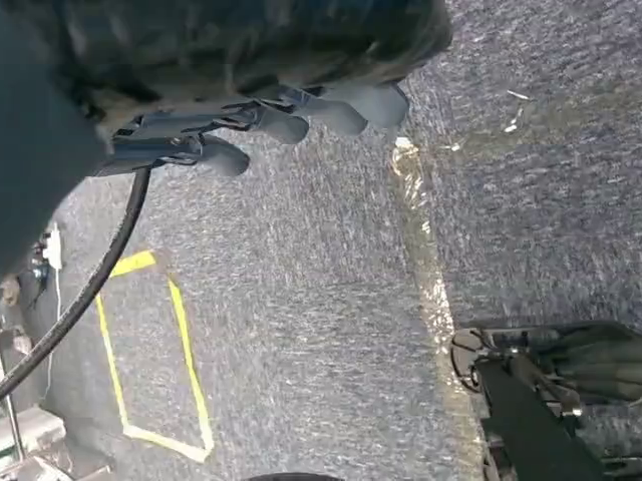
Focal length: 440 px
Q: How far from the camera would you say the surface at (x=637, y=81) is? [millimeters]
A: 494 millimeters
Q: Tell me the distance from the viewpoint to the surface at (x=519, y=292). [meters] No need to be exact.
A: 0.63 meters
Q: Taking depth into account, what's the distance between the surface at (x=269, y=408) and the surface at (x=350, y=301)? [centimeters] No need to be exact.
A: 42 centimeters
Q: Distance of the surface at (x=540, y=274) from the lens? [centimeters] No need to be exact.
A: 60 centimeters
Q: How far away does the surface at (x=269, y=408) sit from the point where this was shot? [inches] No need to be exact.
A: 42 inches
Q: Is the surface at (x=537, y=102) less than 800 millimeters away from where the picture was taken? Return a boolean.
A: true
